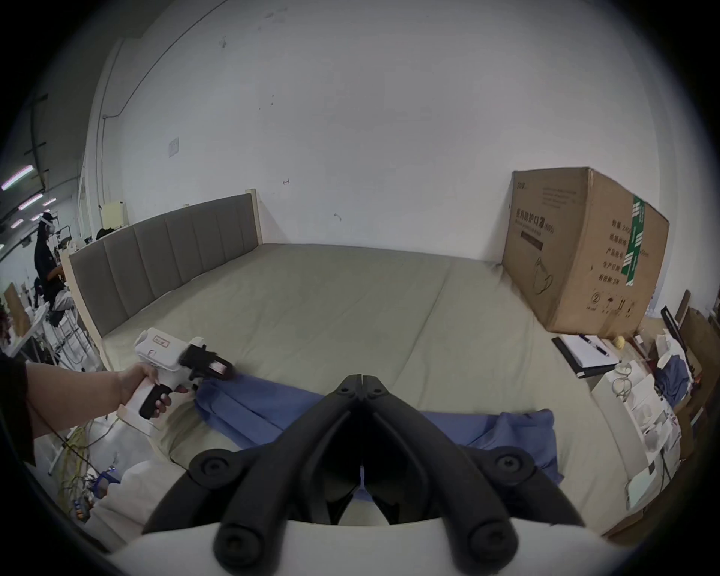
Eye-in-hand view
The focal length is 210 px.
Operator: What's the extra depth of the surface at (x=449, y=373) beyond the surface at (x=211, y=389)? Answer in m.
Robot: 0.085 meters.
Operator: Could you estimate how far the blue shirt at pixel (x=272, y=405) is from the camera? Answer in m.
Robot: 0.313 meters.
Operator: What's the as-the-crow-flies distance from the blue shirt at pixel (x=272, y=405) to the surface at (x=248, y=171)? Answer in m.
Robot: 1.435 meters.
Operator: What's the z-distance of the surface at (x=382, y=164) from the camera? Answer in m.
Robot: 0.965 meters.
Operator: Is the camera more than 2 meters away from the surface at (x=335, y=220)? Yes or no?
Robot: No.
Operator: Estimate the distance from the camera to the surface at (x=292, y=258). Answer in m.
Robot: 1.038 meters.
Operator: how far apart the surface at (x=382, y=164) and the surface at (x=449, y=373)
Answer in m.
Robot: 0.993 meters.
